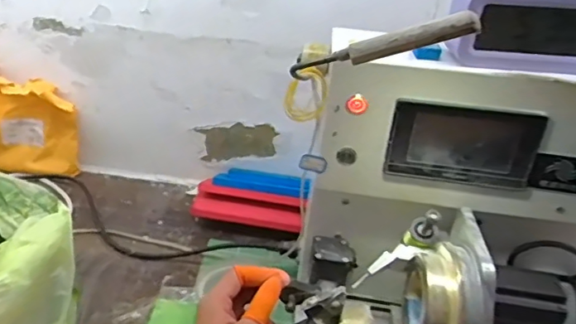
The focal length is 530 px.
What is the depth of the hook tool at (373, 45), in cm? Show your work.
Opposite edges: (289, 71), (479, 18)
True size across the line of sight: about 15.4 cm
Apparent size = sqrt((479 - 289)^2 + (71 - 18)^2) = 197 px
Depth = focal length * true size / apparent size = 530 * 15.4 / 197 = 41.4 cm
